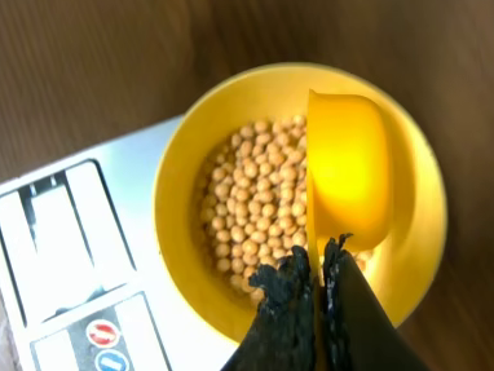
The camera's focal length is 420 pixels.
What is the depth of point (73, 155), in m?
0.239
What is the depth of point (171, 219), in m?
0.171
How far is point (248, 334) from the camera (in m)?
0.066
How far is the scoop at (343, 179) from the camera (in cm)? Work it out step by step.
Real size ≈ 2.8 cm
Edge pixels: (308, 179), (391, 179)
Size in pixels = 391 − 308 = 83 px
Depth = focal length × real size / size in pixels = 420 × 2.8 / 83 = 14.2 cm
